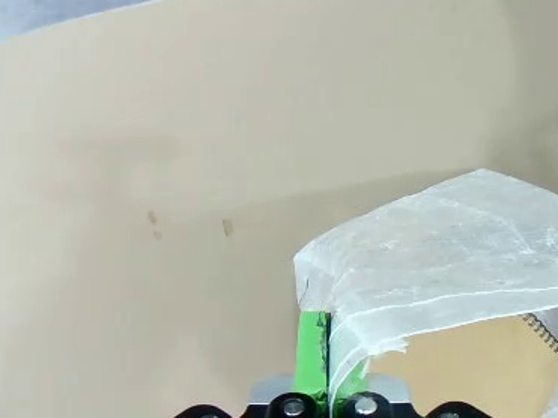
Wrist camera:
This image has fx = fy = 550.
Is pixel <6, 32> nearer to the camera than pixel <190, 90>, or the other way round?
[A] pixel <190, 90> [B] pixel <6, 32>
A
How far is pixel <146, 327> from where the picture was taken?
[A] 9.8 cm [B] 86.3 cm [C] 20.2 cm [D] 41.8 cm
D
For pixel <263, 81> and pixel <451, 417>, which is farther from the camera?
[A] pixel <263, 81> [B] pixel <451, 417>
A
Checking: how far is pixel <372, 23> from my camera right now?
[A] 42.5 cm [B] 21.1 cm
A
